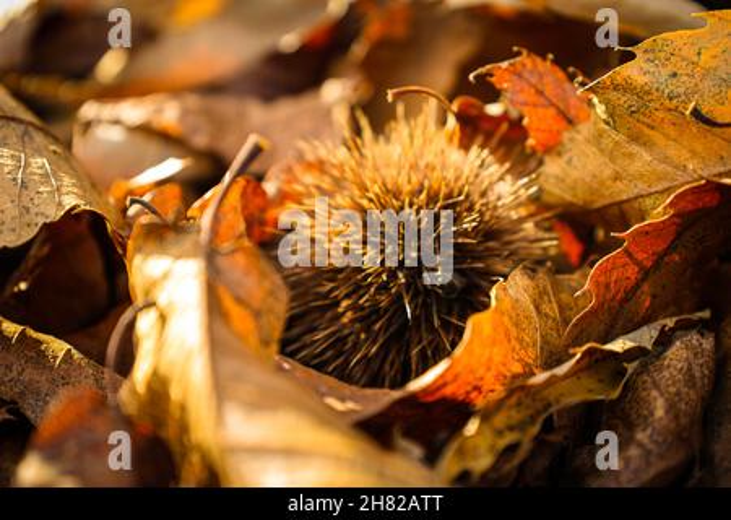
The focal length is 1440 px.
1. The spiny chestnut husk — how wide is it in reality?
(1) 2.3 inches
(2) 1.3 inches
(3) 4.4 inches
(1)
2. Can you tell me which is farther away, the fallen dry leaf at (233, 372) or the spiny chestnut husk?
(1) the spiny chestnut husk
(2) the fallen dry leaf
(1)
3. Give me the range from the camera to the orange autumn leaf at (484, 358).
(1) 10.4 inches
(2) 6.0 inches
(1)
